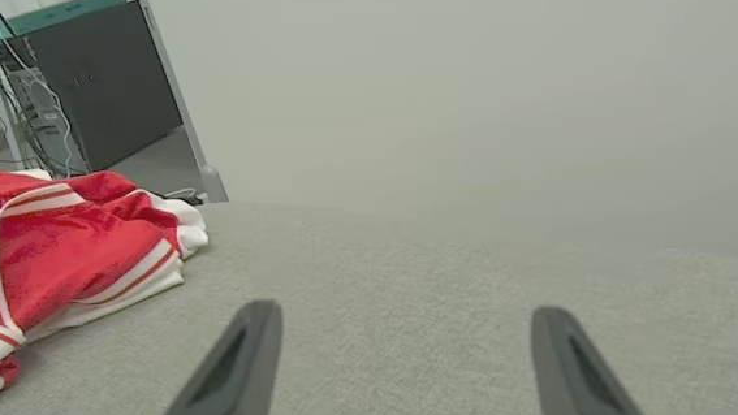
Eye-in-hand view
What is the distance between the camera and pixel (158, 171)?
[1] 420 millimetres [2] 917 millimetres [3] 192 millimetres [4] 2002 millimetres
4
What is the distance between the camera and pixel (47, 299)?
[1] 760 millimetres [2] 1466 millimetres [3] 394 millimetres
3
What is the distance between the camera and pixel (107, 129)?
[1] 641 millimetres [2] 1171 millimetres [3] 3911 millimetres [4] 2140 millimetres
4
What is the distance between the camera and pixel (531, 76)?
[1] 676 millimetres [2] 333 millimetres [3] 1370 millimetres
1
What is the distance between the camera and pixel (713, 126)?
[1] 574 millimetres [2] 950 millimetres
1
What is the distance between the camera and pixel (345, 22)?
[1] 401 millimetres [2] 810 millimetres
2
